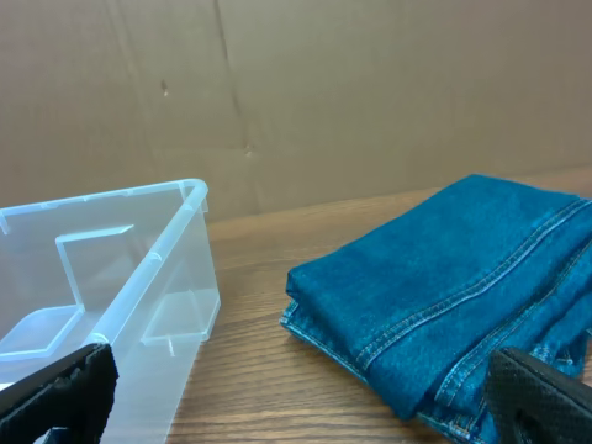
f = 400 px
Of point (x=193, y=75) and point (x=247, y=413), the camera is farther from point (x=193, y=75).
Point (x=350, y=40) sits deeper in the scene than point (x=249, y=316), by 5.2 inches.
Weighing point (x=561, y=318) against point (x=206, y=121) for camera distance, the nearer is point (x=561, y=318).
